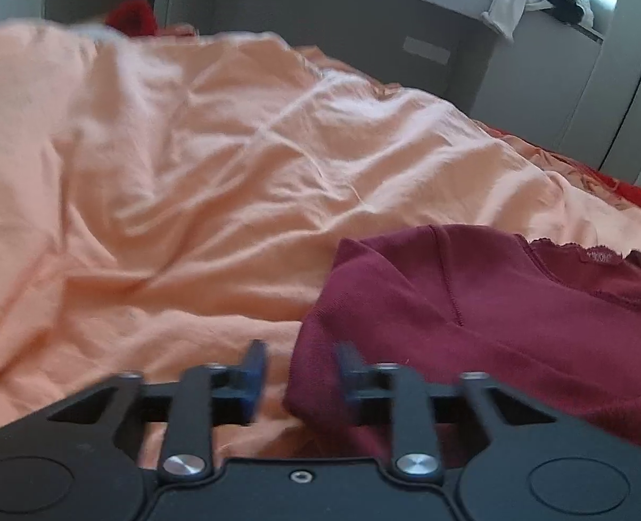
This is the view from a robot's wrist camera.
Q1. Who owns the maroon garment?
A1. I can't tell from the photo who owns it.

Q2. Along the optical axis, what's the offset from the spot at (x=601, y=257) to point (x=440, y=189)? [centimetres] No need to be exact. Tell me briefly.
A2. That's about 7 cm.

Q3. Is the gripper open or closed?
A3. The gripper is open, with a gap between its two fingers.

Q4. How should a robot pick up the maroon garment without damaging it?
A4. It should pinch a fold of the fabric gently and lift slowly so it doesn't snag or stretch.

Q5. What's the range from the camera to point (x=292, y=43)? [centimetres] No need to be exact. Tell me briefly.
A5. About 190 cm from the camera.

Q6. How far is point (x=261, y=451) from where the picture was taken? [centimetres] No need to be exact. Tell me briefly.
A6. 15 cm from the camera.

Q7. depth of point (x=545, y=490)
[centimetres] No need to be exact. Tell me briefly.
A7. The depth is 5 cm.

